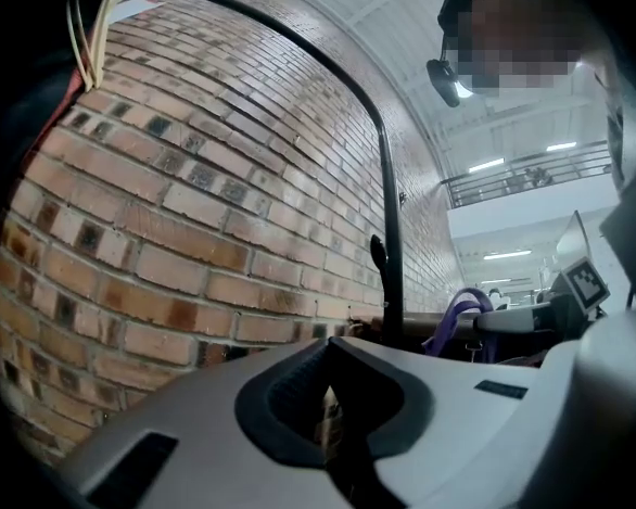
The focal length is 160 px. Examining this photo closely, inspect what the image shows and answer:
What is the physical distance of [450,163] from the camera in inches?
150.61

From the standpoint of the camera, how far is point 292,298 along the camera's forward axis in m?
0.355

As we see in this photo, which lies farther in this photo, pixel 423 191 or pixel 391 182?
pixel 423 191

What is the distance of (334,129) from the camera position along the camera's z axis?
0.562 m

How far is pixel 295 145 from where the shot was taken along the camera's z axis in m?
0.424

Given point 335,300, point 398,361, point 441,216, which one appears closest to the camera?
point 398,361

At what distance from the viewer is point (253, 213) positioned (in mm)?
326

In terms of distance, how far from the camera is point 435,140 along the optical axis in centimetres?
360.7

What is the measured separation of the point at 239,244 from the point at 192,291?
118 millimetres

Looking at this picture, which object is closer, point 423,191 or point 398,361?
point 398,361

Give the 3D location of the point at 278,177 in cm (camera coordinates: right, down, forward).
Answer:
(-9.8, -18.7, 37.6)

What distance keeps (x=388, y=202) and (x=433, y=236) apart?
158.1 centimetres

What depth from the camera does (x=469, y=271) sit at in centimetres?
383.9

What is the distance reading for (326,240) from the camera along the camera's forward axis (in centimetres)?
44.7

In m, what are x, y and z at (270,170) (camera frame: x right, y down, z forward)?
(-0.114, -0.199, 0.364)

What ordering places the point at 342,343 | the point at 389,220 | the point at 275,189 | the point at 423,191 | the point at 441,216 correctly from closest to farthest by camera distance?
the point at 342,343
the point at 389,220
the point at 275,189
the point at 423,191
the point at 441,216

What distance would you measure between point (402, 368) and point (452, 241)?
12.396 feet

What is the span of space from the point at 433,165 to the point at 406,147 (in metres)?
2.391

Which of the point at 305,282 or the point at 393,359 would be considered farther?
the point at 305,282

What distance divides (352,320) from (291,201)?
382 mm

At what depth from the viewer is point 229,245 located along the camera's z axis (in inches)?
11.38

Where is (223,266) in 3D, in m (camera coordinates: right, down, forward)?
(-0.171, 0.021, 0.276)

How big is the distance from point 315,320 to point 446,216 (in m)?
3.496
